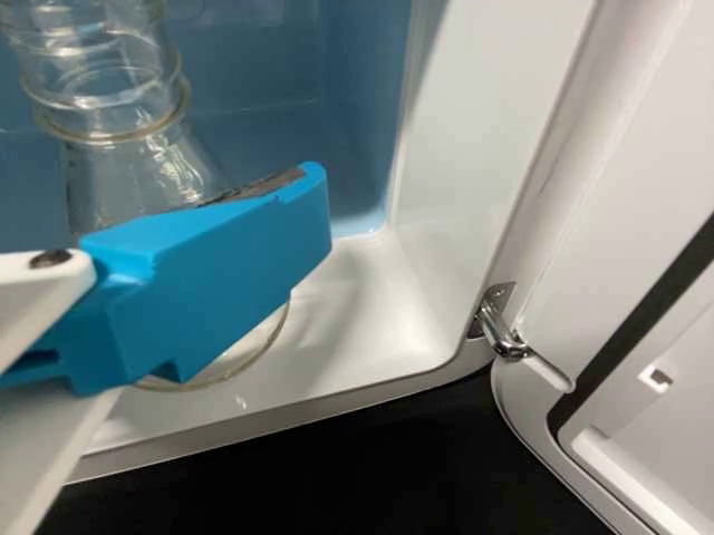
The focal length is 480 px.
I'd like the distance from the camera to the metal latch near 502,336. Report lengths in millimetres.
171
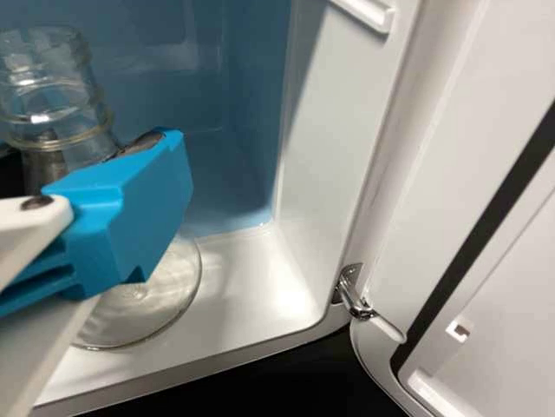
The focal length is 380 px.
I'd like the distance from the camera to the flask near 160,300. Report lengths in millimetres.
206
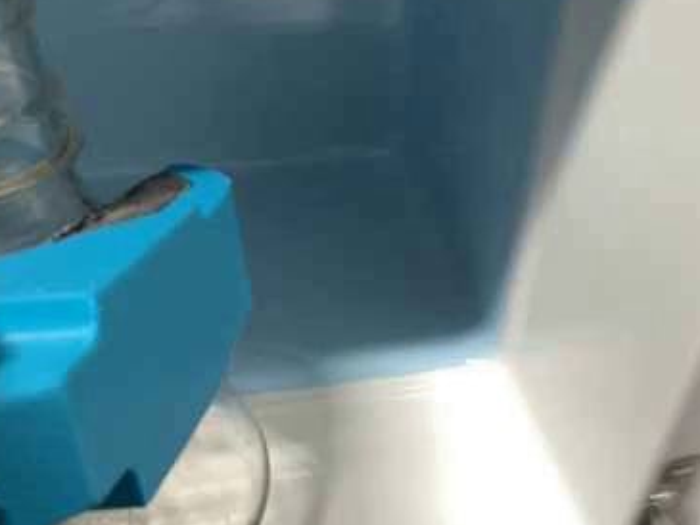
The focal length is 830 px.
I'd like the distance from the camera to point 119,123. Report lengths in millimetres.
302
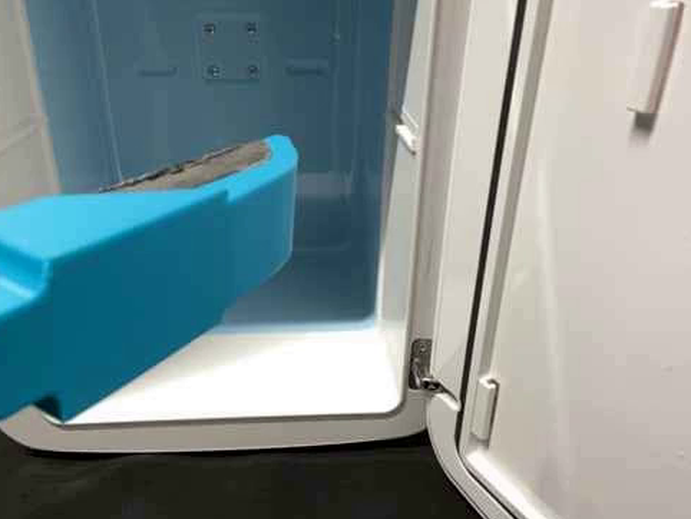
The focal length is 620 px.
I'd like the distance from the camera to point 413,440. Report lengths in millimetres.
376
